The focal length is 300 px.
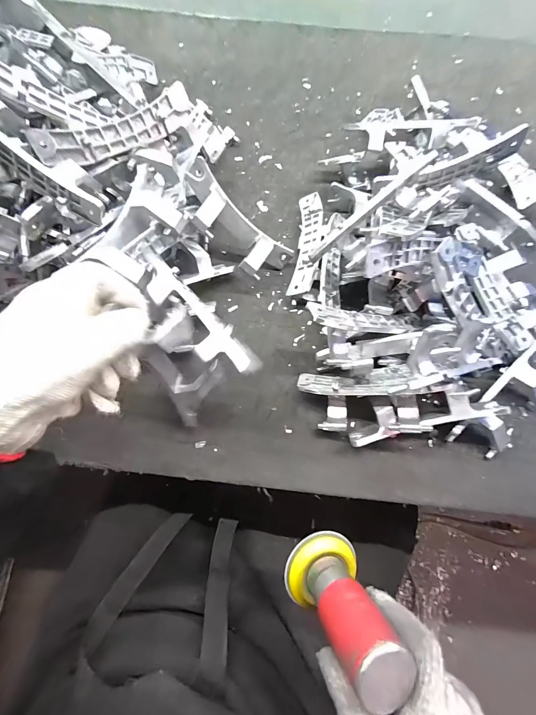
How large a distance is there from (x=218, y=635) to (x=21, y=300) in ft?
1.15

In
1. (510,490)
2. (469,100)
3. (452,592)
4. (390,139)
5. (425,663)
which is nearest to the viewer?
(425,663)

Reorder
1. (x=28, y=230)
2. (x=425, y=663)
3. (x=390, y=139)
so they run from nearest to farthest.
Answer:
(x=425, y=663)
(x=28, y=230)
(x=390, y=139)

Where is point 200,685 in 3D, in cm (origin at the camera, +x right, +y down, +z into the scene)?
(-6.1, 29.8, 27.2)

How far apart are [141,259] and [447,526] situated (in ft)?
3.96

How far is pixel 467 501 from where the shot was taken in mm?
314

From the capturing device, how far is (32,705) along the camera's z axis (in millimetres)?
293

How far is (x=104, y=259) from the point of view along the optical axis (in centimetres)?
26.8

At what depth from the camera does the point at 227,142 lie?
17.96 inches

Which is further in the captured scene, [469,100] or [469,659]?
[469,659]

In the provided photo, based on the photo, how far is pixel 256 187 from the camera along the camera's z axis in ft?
1.45

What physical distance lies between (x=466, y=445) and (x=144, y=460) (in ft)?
1.17

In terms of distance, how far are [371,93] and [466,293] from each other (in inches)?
17.23

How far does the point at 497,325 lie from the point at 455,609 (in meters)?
1.07

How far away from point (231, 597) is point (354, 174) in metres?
0.58

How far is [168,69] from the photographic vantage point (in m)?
0.51

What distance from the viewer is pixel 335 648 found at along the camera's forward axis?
208 mm

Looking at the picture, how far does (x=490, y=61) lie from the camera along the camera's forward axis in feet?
1.75

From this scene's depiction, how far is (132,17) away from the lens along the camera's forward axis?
561 mm

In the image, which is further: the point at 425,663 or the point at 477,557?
the point at 477,557

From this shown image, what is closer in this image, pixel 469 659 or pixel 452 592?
pixel 452 592

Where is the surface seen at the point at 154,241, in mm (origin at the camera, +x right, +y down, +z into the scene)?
(-116, -118, 303)

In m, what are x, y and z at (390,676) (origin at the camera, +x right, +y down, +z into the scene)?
(0.076, 0.199, 0.186)
